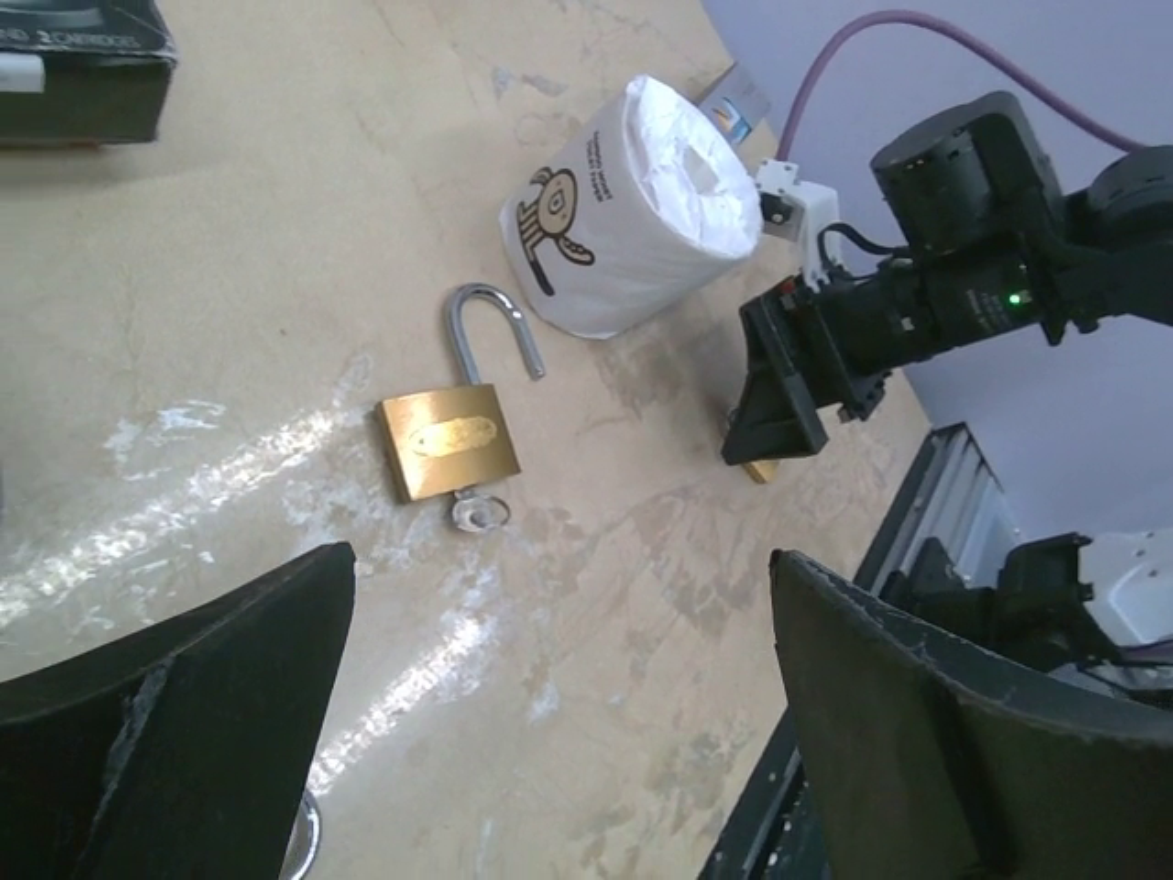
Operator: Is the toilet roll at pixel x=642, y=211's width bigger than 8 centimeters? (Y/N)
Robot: Y
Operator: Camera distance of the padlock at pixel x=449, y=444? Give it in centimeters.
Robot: 34.8 centimeters
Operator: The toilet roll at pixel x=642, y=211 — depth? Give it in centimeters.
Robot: 35.6 centimeters
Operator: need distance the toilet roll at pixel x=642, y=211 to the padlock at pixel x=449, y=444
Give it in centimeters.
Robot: 15.0 centimeters
